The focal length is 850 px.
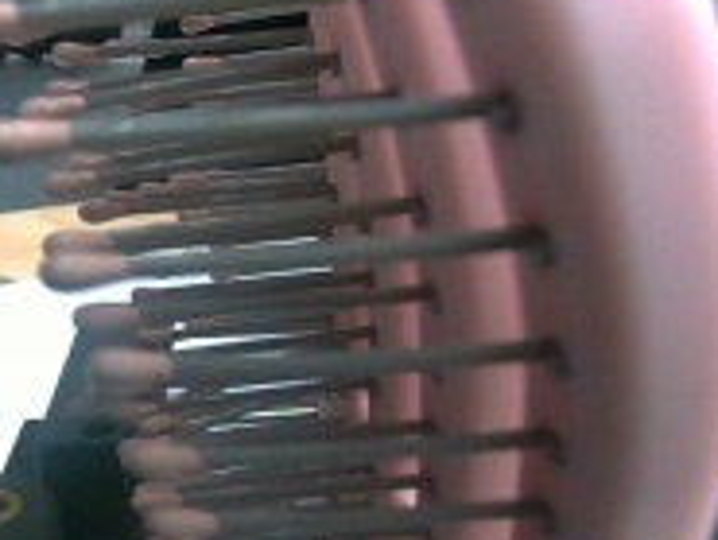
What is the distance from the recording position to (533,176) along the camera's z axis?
5.2 cm

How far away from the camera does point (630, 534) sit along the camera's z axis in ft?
0.19

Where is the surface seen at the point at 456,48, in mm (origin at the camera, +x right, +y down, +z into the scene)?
(5, -13, 52)

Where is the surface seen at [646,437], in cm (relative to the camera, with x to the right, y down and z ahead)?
(1.7, 1.0, 5.4)

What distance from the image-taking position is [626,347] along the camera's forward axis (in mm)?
53

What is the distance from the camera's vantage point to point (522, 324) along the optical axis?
0.185 feet

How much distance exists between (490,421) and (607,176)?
0.02m

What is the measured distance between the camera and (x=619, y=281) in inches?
2.02

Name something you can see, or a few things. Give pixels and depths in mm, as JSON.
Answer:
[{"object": "brush", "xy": [545, 363], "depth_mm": 56}]

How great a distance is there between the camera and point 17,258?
0.49 m

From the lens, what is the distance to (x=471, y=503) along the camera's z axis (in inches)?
2.44

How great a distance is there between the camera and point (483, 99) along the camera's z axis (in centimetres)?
5.2

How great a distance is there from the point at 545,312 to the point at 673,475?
0.01 meters
